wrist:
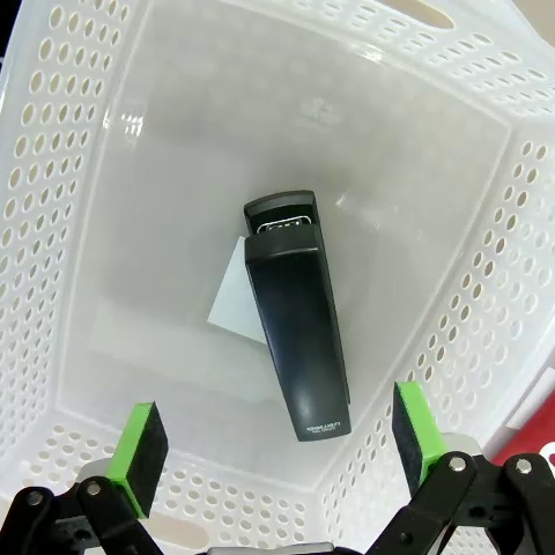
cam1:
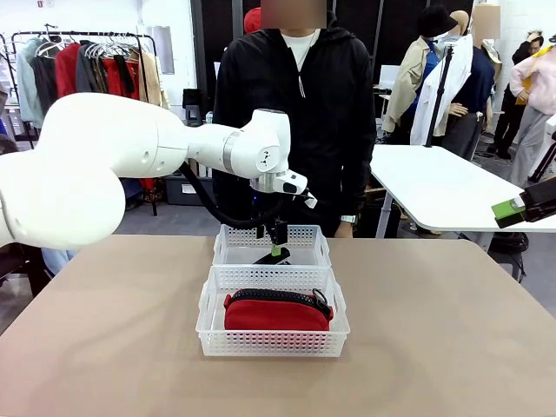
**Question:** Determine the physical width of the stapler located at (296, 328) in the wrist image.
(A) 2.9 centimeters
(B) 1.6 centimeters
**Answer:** (A)

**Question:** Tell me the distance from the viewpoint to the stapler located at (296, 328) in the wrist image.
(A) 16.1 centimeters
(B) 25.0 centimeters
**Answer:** (A)

